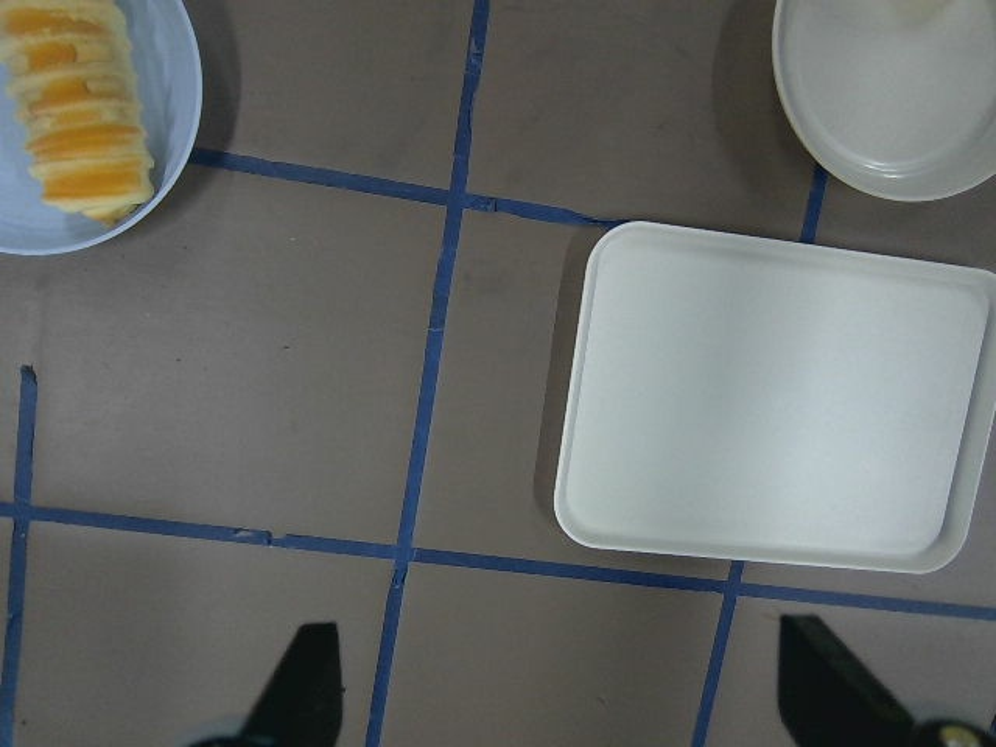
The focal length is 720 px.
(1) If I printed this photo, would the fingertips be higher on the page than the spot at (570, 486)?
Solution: No.
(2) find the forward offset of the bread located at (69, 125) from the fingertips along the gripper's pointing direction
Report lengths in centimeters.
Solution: Approx. 25.0 centimeters.
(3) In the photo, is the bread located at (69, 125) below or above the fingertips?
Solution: In the photo, the bread located at (69, 125) is above the fingertips.
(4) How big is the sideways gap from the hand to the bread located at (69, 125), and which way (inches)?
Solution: Best guess: 9.7 inches left.
